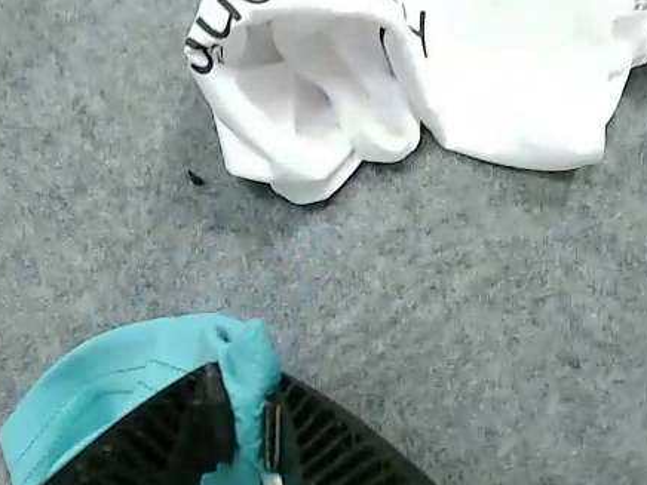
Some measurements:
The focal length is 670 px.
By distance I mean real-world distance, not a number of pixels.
From the spot at pixel (275, 281) to the spot at pixel (98, 104) it is 9.5 centimetres.
The spot at pixel (199, 117) sits 25.8 centimetres from the camera.
As the crow flies, the spot at pixel (508, 245) to the spot at pixel (613, 181) is 5.3 centimetres.
The actual distance between the spot at pixel (199, 117) and the spot at pixel (396, 444) is close to 14.3 centimetres.
The estimated depth of the spot at pixel (508, 245) from the camera is 27.1 centimetres.
